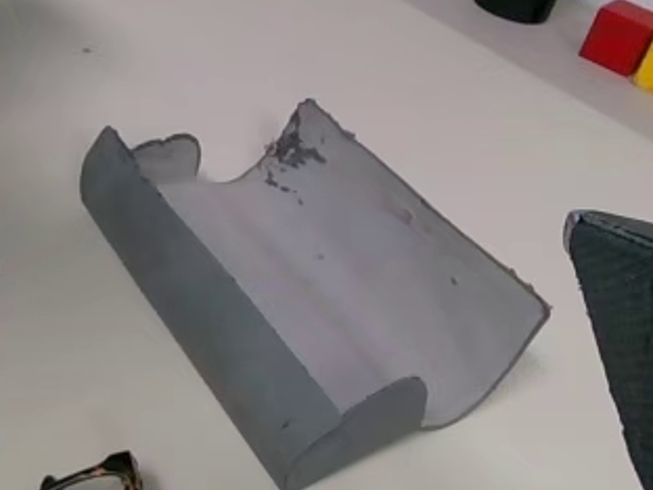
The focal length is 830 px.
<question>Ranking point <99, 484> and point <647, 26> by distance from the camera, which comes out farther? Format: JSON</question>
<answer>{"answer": "point <647, 26>"}</answer>
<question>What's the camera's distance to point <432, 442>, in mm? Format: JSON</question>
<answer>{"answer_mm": 289}</answer>
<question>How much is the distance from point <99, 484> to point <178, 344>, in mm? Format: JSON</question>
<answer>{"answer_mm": 66}</answer>
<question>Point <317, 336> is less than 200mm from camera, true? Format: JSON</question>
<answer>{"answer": false}</answer>
